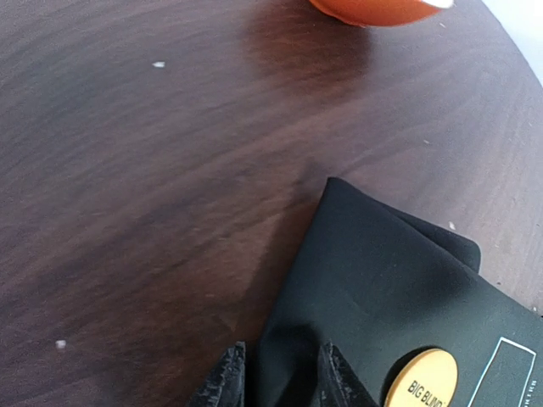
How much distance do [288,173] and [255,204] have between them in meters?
0.020

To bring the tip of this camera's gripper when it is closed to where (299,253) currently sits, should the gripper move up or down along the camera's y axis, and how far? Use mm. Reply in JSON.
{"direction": "up", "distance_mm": 36}

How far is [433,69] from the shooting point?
0.184 m

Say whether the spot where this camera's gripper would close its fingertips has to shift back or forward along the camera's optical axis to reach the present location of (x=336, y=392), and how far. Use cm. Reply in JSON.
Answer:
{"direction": "back", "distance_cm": 2.9}

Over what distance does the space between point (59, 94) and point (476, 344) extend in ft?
0.803

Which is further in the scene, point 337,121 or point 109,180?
point 337,121

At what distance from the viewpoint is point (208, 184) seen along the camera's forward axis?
10.7cm

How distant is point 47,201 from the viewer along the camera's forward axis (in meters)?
0.083

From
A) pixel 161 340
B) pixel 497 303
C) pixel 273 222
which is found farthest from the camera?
pixel 497 303

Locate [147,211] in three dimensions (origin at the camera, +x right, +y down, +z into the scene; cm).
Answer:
(-4.8, 0.0, 9.7)

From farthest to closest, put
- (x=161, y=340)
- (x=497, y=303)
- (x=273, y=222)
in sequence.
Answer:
(x=497, y=303) → (x=273, y=222) → (x=161, y=340)

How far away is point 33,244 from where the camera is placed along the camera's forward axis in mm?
78

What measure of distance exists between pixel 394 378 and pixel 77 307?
13.2 centimetres

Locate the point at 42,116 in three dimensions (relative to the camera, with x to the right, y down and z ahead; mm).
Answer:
(-100, -40, 88)

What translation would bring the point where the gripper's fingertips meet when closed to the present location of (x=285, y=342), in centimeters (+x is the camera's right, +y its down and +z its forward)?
(0.1, -0.5, 0.3)

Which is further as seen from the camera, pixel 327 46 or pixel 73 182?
pixel 327 46

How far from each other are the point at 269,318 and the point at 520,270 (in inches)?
8.45

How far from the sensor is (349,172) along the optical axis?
0.426ft

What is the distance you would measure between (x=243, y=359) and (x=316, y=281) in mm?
40

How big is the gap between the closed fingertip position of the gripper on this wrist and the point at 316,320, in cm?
2.0

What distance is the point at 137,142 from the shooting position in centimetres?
10.0

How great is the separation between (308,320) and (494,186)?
0.605 feet

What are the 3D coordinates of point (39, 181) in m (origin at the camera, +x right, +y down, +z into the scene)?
(-0.093, -0.012, 0.083)

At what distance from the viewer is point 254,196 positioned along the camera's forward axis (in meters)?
0.112

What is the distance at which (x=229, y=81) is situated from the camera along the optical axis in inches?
4.71

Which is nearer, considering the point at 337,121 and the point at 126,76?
the point at 126,76

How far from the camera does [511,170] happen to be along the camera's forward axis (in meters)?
0.198
